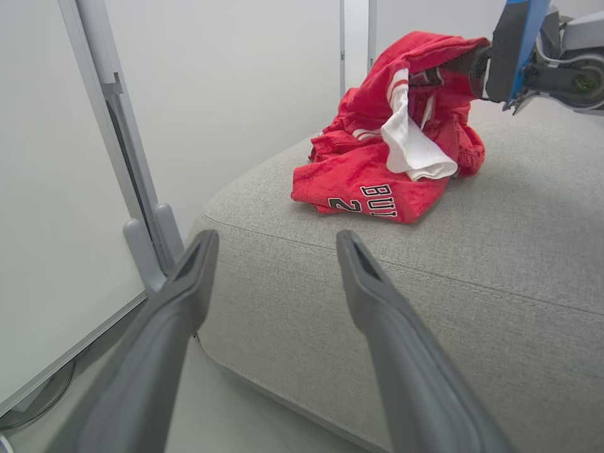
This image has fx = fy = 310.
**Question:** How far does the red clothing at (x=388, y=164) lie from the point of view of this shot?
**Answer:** approx. 11.1 in

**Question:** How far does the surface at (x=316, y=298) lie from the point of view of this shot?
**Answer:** approx. 11.6 in

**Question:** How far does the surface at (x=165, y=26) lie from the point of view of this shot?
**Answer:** approx. 22.1 in

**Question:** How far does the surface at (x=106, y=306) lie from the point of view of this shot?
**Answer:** approx. 22.5 in

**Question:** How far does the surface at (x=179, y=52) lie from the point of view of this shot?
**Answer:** approx. 23.7 in

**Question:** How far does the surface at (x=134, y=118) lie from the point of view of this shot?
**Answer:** approx. 21.6 in

